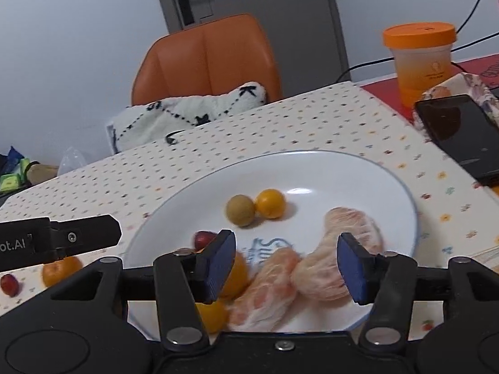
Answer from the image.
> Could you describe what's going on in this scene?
A black robotic gripper is reaching toward a table covered with a patterned cloth, where small round fruits and peeled citrus pieces are laid out. A phone and a lidded container are also on the table. Behind it are a chair and a light-coloured wall.
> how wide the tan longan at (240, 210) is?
The tan longan at (240, 210): about 1.0in.
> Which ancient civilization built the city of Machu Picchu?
The Inca
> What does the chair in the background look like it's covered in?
It looks like brown leather or imitation leather.
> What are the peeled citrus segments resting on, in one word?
Plate
